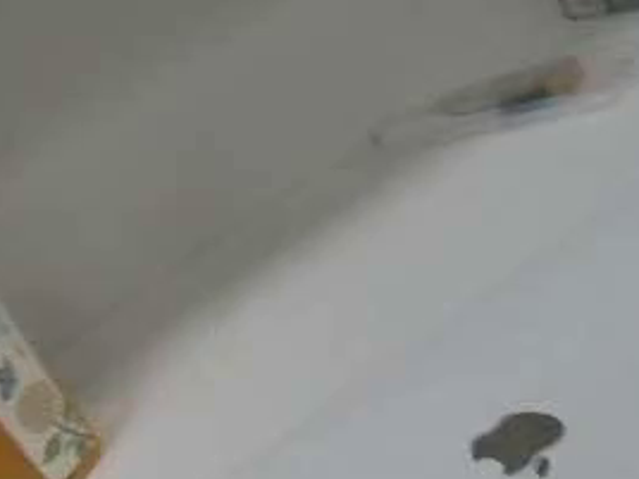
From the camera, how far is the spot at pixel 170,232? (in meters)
0.694m

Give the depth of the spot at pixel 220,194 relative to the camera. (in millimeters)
705mm

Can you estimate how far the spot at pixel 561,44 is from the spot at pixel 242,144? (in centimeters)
27.9cm

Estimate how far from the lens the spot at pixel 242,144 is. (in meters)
0.707m

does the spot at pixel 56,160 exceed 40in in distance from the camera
no

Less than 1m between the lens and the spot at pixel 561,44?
yes

